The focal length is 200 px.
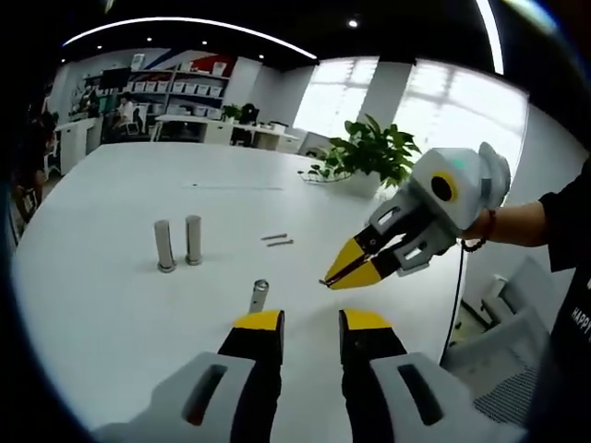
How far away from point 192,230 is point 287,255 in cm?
15.9

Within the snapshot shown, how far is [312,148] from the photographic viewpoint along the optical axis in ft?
6.637

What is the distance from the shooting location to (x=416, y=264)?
153mm

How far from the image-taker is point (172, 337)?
13.2 cm

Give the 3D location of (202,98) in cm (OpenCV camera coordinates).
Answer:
(-254.4, -308.4, 352.4)

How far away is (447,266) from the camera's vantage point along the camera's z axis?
19.73 inches

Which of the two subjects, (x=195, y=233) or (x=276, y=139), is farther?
(x=276, y=139)

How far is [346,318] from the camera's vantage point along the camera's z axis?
9.2 centimetres

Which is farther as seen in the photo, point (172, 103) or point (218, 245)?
point (172, 103)

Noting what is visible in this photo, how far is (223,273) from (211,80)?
17.374ft

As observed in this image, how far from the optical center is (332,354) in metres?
0.180

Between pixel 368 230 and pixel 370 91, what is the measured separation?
3.177 m

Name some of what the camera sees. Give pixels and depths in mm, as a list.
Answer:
- leafy plant [369,152]: 720 mm

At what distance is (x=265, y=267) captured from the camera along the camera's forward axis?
10.76 inches

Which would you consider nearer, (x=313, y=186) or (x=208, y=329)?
(x=208, y=329)

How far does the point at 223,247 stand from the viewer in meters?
0.276

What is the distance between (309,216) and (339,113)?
10.818 feet

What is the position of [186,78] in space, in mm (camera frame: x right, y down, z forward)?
(-2852, -3465, 2991)
